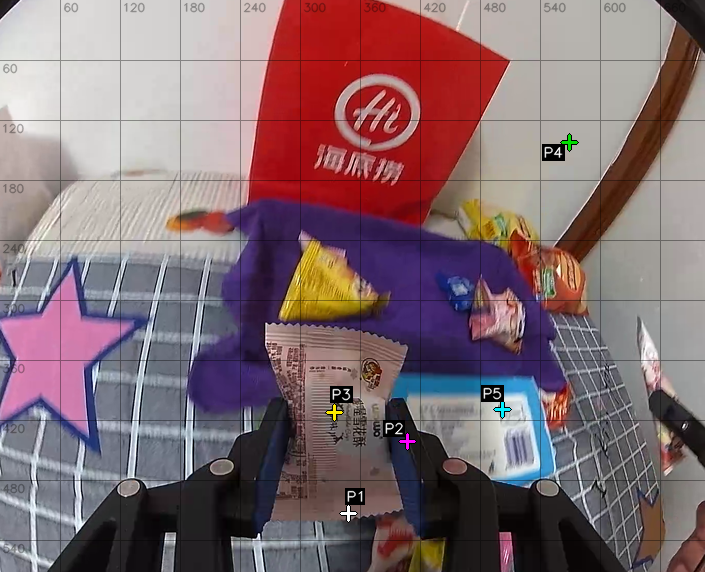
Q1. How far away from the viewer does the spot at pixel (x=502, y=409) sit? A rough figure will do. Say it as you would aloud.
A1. twenty centimetres

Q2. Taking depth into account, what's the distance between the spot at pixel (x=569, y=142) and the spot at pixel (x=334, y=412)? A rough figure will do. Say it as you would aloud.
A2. sixty-three centimetres

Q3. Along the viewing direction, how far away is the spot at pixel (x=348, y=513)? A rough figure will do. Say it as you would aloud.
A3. nine centimetres

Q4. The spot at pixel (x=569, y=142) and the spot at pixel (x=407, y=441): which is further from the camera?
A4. the spot at pixel (x=569, y=142)

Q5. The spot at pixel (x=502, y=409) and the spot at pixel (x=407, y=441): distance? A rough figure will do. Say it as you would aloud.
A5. sixteen centimetres

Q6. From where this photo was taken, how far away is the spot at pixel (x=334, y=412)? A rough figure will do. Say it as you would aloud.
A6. ten centimetres

